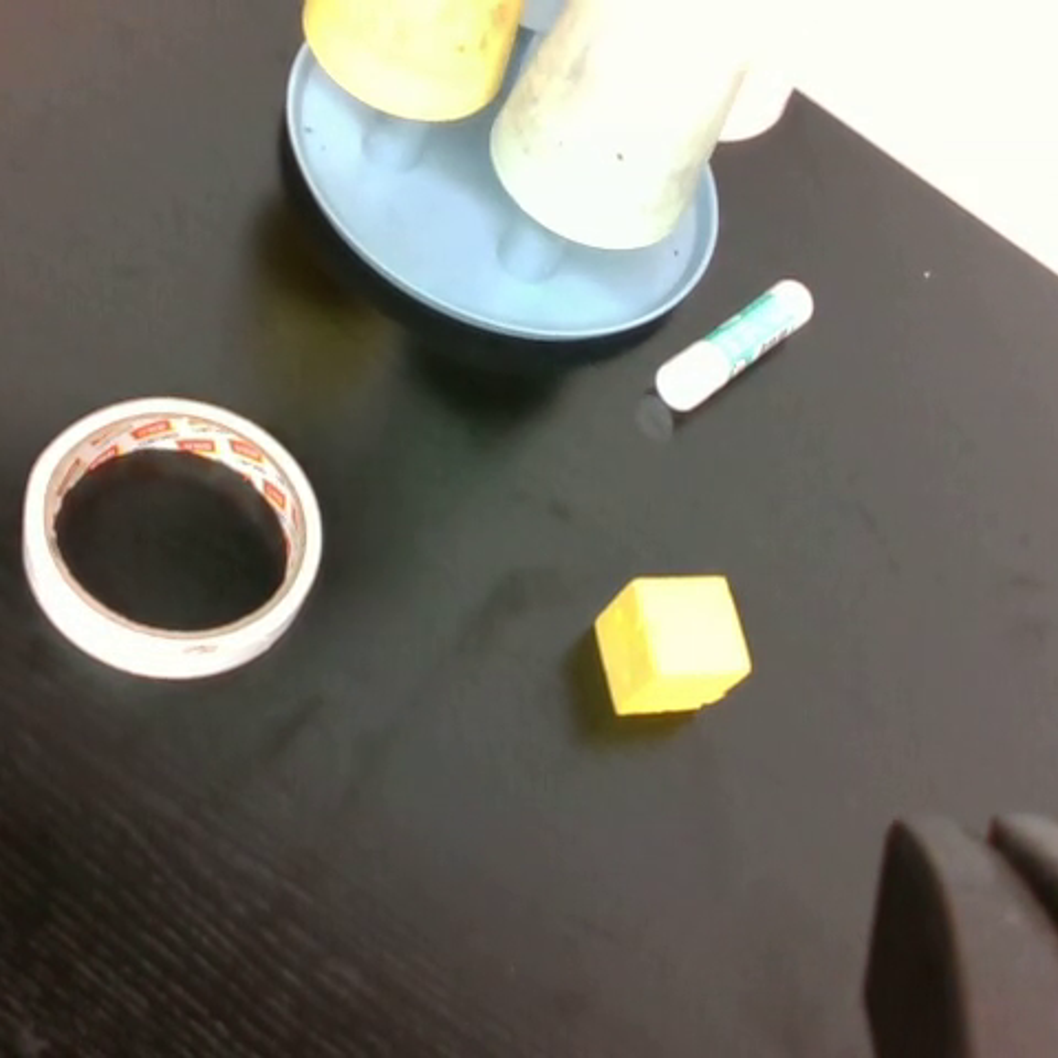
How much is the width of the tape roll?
About 3.8 inches
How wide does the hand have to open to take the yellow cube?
About 2.0 inches
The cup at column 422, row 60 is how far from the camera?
About 18.8 inches
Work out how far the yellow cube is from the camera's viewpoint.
About 17.9 inches
